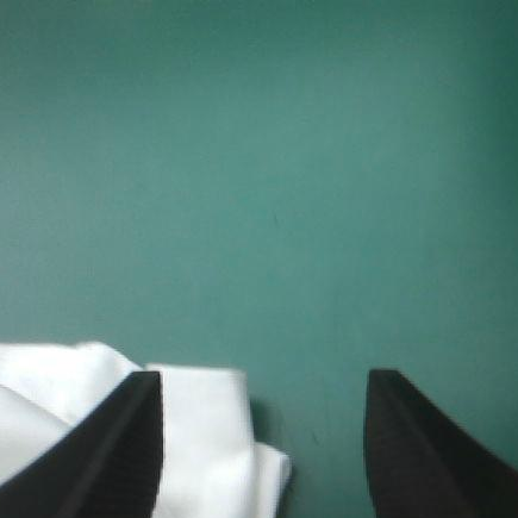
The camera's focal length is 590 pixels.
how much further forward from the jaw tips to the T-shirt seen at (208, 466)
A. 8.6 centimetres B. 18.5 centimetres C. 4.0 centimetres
C
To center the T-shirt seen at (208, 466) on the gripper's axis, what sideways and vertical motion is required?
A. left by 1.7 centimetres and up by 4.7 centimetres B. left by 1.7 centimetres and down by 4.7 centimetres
B
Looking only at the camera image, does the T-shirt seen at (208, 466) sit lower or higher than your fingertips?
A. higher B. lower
B
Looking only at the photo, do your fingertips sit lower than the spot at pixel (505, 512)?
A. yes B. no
B
